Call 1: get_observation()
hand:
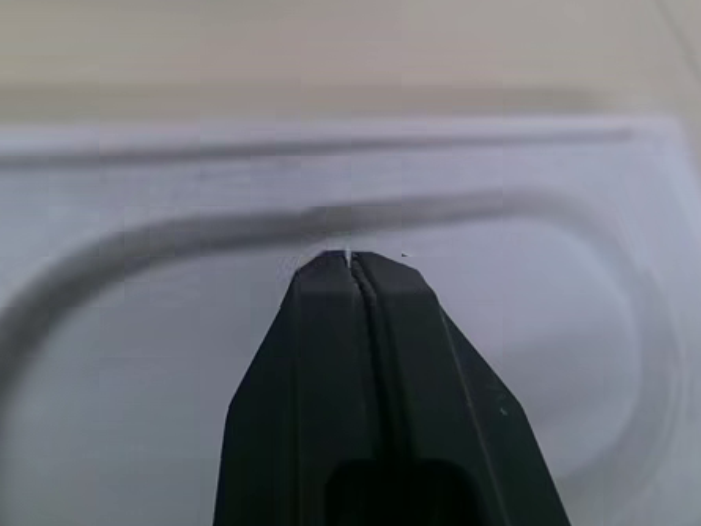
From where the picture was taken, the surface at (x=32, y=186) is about 9 cm away.
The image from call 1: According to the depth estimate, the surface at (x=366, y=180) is 12 cm from the camera.
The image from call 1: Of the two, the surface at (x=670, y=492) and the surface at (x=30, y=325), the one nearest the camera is the surface at (x=30, y=325).
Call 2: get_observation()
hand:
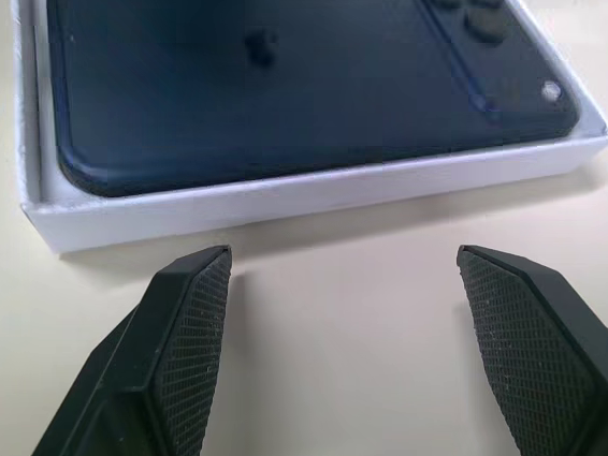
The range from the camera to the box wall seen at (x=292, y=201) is 11 cm.
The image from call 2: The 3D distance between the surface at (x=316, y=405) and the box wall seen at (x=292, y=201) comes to 5 cm.
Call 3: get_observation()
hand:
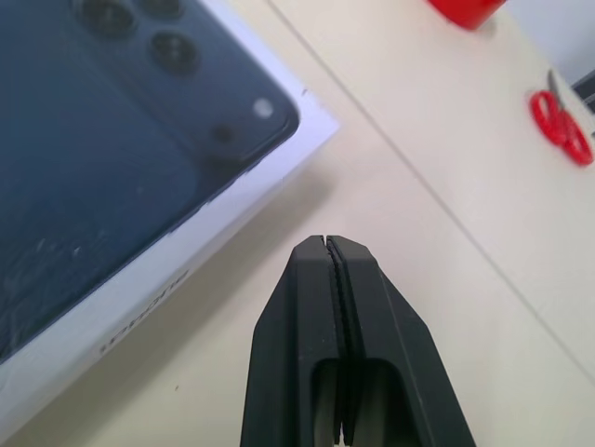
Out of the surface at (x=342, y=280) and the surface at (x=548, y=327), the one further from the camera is the surface at (x=548, y=327).
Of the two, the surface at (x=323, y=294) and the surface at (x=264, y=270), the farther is the surface at (x=264, y=270).
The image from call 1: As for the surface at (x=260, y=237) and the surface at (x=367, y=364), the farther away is the surface at (x=260, y=237).
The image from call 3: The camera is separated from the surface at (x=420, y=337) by 6 cm.
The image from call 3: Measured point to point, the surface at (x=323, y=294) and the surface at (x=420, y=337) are 2 cm apart.
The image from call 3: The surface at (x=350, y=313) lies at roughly 7 cm from the camera.
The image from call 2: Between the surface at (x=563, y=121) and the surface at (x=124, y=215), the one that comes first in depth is the surface at (x=124, y=215).
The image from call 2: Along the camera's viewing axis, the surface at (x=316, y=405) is 10 cm out.
